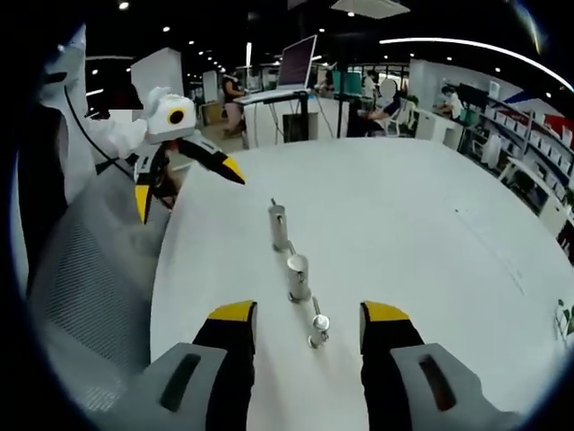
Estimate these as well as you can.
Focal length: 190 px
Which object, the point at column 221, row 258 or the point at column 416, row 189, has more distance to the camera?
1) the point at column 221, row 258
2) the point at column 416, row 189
2
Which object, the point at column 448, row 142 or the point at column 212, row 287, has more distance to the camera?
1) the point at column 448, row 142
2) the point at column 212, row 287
1
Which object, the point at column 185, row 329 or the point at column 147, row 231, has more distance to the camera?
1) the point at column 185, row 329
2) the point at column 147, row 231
2
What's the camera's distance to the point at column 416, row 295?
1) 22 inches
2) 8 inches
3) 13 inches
2
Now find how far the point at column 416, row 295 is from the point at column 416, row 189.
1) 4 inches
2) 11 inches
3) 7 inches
2
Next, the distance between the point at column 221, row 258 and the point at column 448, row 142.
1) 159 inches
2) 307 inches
1
